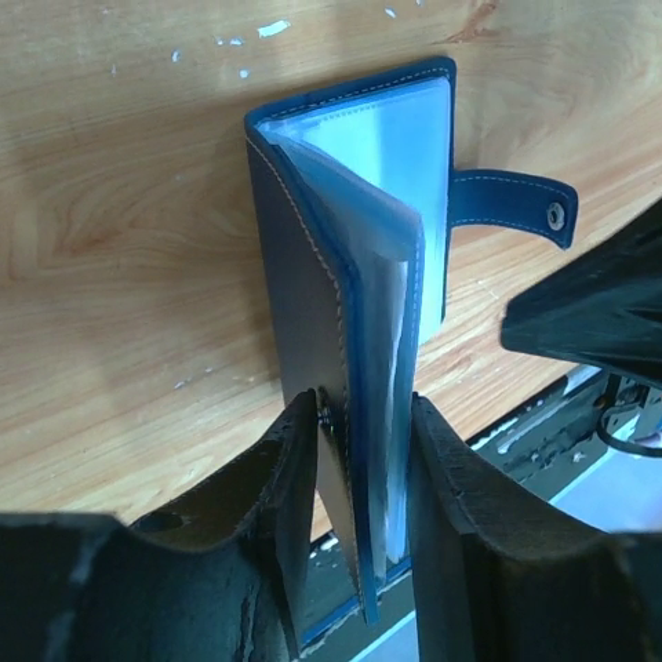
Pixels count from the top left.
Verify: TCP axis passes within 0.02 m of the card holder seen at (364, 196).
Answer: No
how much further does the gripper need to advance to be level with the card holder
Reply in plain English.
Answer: The card holder: 0.014 m.
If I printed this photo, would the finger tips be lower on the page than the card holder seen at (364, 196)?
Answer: Yes.
